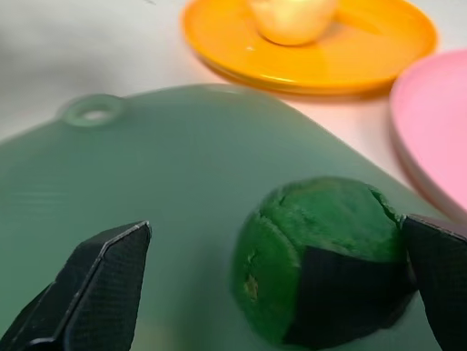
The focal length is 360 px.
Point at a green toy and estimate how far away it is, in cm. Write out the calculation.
Position in the image: (341, 215)
Endpoints: (233, 280), (404, 246)
Size in pixels = sqrt((404 - 233)^2 + (280 - 246)^2) = 174 px
True size ≈ 5.0 cm
Depth = focal length * true size / size in pixels = 360 * 5.0 / 174 = 10.3 cm
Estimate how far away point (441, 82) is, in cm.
24.3
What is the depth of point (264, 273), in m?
0.098
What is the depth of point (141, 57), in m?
0.277
